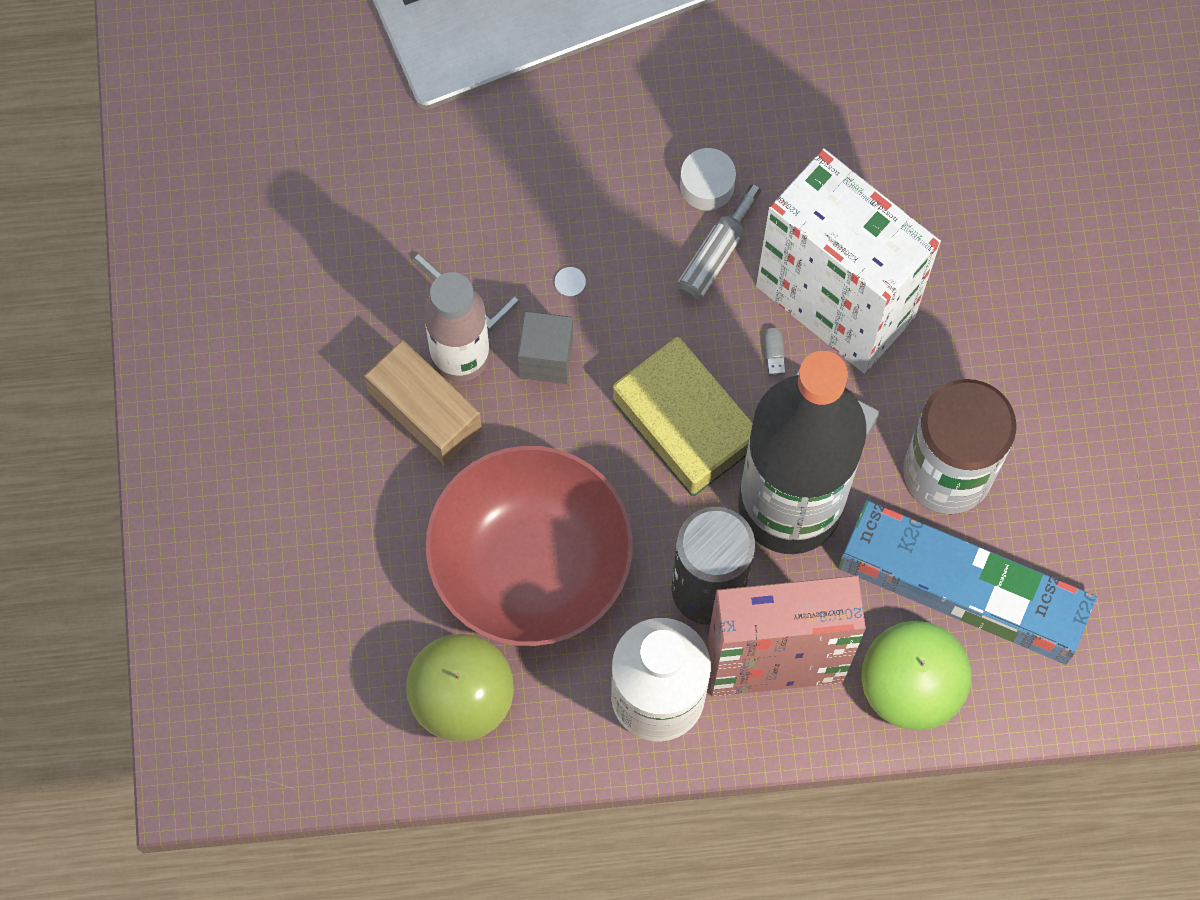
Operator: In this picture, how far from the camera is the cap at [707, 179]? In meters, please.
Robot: around 2.07 m
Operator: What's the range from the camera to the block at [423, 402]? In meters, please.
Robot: around 2.00 m
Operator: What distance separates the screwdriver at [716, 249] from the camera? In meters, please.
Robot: around 2.06 m
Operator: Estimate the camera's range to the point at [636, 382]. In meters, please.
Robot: around 2.01 m
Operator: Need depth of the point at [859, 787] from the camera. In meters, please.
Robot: around 2.58 m
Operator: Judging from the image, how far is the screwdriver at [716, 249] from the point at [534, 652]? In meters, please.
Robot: around 0.33 m
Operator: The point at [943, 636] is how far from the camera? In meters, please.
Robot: around 1.93 m
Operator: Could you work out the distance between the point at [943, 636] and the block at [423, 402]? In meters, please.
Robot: around 0.41 m
